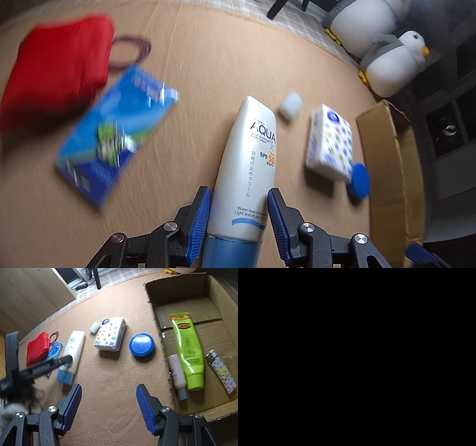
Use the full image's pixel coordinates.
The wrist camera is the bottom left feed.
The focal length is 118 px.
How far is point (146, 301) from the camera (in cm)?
26.6
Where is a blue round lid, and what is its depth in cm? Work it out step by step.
Location: (142, 345)
Edges: (129, 350), (154, 341)
Span in the image = sqrt((154 - 129)^2 + (350 - 341)^2) = 27 px
Real span ≈ 4.9 cm
Distance = focal length * real span / span in the image = 118 * 4.9 / 27 = 21.4 cm
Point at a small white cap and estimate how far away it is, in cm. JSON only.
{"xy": [94, 327], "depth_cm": 29.6}
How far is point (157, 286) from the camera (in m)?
0.204
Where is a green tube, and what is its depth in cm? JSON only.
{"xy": [187, 349], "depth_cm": 16.3}
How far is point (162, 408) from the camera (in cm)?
7.2
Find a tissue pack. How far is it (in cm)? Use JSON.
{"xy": [110, 334], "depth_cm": 24.0}
